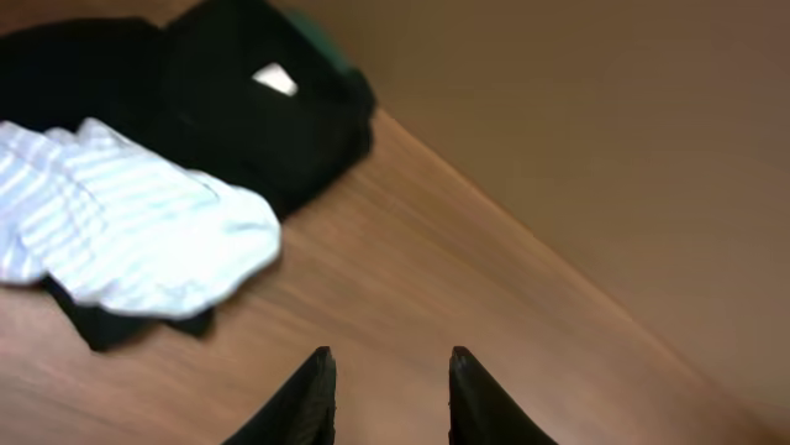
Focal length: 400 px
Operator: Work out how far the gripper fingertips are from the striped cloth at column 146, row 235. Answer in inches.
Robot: Distance is 9.5 inches.
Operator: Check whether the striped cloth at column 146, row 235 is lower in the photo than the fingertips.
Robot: No.
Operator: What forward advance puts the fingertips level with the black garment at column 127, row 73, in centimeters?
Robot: About 25.3 centimeters, forward only.
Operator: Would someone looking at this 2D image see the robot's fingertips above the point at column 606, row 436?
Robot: Yes.
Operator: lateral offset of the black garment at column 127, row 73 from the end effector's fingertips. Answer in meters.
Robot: Looks like 0.207 meters left.
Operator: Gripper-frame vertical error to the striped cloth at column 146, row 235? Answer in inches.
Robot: It's 2.1 inches down.
